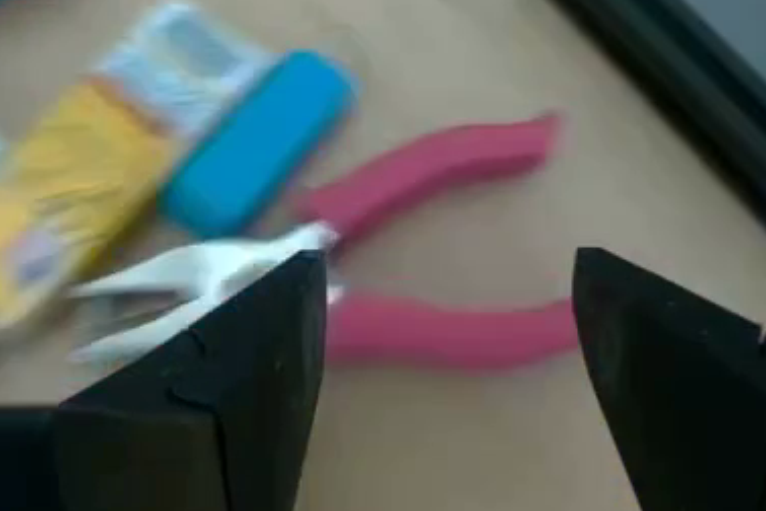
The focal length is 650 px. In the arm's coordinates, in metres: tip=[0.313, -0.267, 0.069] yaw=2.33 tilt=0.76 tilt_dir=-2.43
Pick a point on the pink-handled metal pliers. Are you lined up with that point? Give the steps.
Pink-handled metal pliers: pixel (386, 329)
Where the gripper would land if it went straight down: (420, 319)
Offset right in the picture ≈ -0.008 m
Offset up in the picture ≈ -0.002 m
Picture right, in the arm's axes = (cos(yaw), sin(yaw)) = (cos(2.33), sin(2.33)) = (-0.688, 0.725)
Picture up, in the arm's axes = (-sin(yaw), cos(yaw)) = (-0.725, -0.688)
Move = offset right × picture right + offset up × picture up = -0.008 × (-0.688, 0.725) + (-0.002) × (-0.725, -0.688) = (0.007, -0.004) m
Goal = tip + move = (0.313, -0.267) + (0.007, -0.004) = (0.320, -0.271) m
Distance to move = √(0.007² + (-0.004)²) = 0.008 m
Lined up (within 0.02 m)? 0.008 < 0.02, so yes
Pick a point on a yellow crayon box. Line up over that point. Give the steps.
Yellow crayon box: pixel (80, 177)
Where the gripper would land if it went straight down: (420, 319)
Offset right in the picture ≈ -0.084 m
Offset up in the picture ≈ 0.033 m
Picture right, in the arm's axes = (cos(yaw), sin(yaw)) = (cos(2.33), sin(2.33)) = (-0.688, 0.725)
Picture up, in the arm's axes = (-sin(yaw), cos(yaw)) = (-0.725, -0.688)
Move = offset right × picture right + offset up × picture up = -0.084 × (-0.688, 0.725) + 0.033 × (-0.725, -0.688) = (0.034, -0.084) m
Goal = tip + move = (0.313, -0.267) + (0.034, -0.084) = (0.347, -0.351) m
Distance to move = √(0.034² + (-0.084)²) = 0.091 m
Lined up to begin with (within 0.02 m)? 0.091 ≥ 0.02, so no
